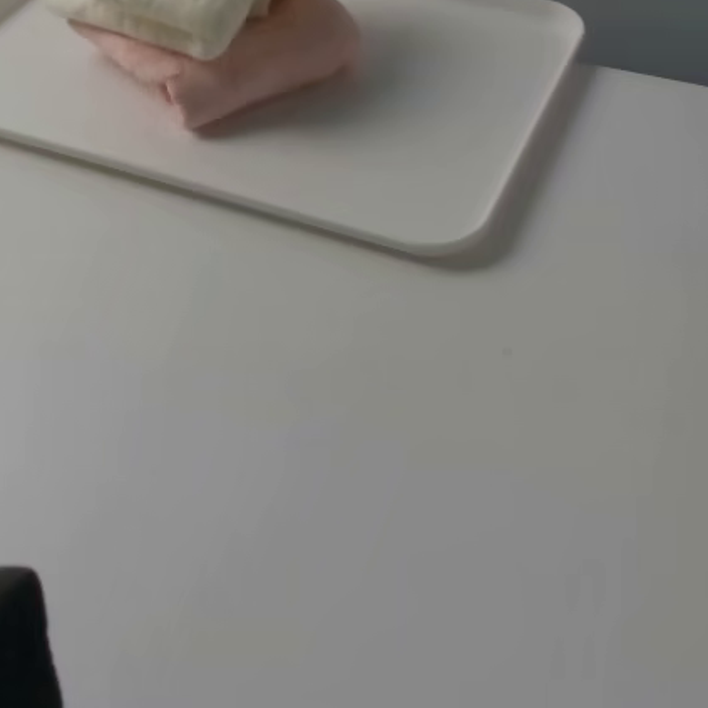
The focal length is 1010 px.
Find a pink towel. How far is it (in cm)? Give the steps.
Pixel: (297, 47)
Edges: (132, 75), (359, 42)
Size in pixels = √((359 − 132)² + (75 − 42)²) = 229 px
Physical size ≈ 13.9 cm
Distance from the camera = focal length × physical size / size in pixels = 1010 × 13.9 / 229 = 61.3 cm
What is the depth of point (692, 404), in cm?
46.4
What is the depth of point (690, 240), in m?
0.539
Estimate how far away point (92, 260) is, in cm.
51.9
